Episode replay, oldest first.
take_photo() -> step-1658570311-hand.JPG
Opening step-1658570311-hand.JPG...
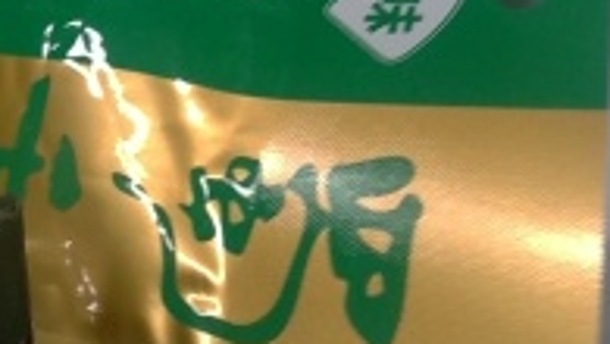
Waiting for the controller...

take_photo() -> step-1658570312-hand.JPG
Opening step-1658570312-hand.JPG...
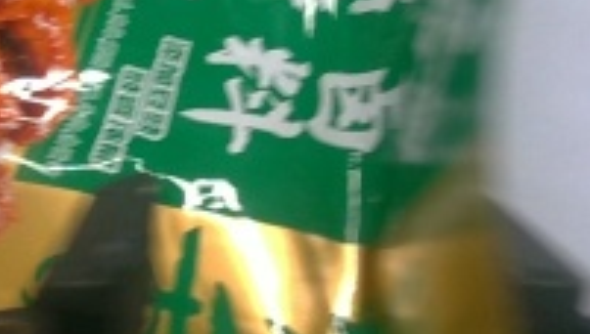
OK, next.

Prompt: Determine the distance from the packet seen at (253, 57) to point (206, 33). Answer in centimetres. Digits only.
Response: 1.3

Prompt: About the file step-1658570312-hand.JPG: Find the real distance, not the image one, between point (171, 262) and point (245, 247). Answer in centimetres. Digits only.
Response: 1.5

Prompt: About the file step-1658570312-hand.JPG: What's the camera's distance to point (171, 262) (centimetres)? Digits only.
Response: 12.6

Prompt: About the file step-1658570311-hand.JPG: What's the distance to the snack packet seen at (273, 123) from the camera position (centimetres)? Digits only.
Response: 11.0

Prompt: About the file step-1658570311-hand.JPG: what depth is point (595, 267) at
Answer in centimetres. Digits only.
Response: 9.1

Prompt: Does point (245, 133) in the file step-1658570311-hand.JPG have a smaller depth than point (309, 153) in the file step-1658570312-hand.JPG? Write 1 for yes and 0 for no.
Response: 1

